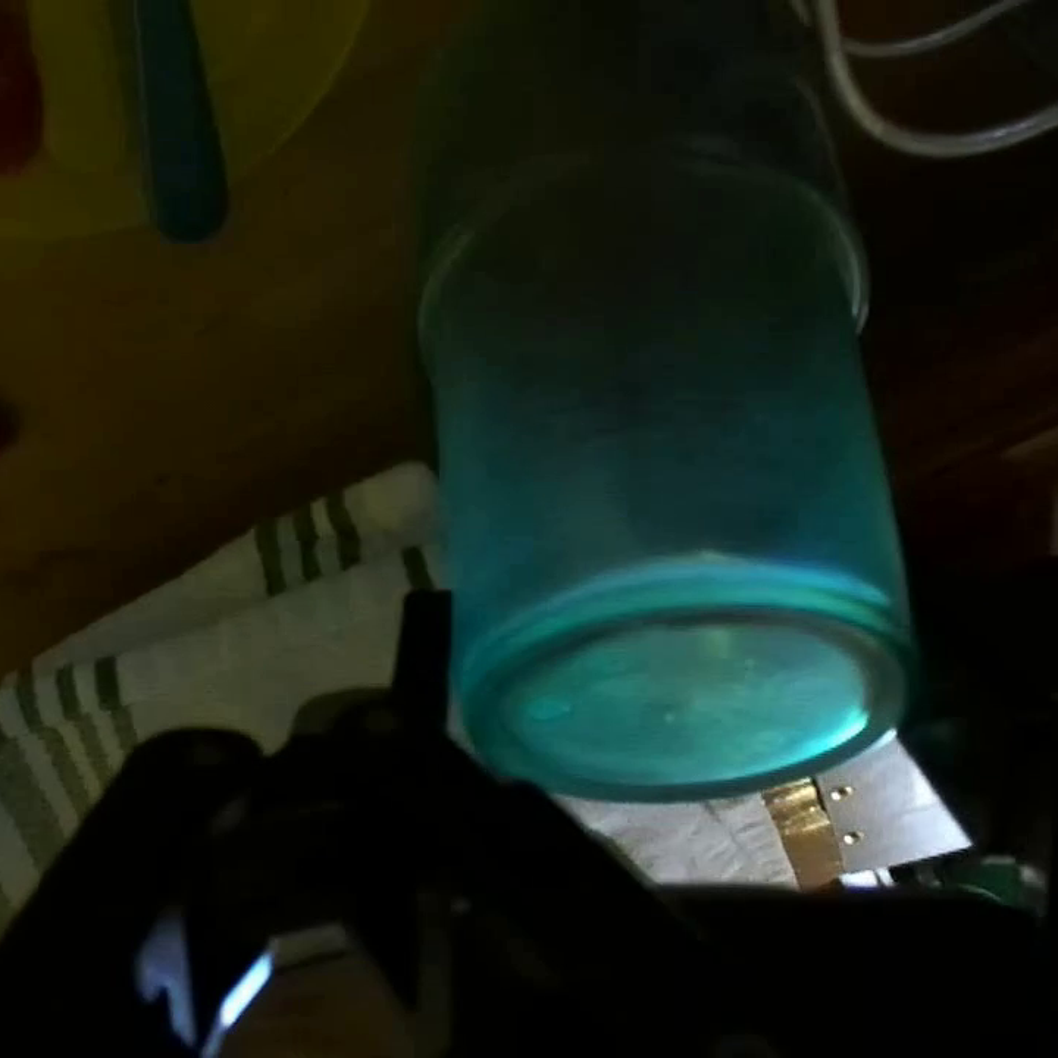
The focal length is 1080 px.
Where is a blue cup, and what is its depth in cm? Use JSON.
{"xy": [669, 457], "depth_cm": 14.1}
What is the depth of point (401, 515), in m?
0.280
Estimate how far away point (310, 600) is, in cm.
27.7
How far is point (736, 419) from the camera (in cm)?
14.3
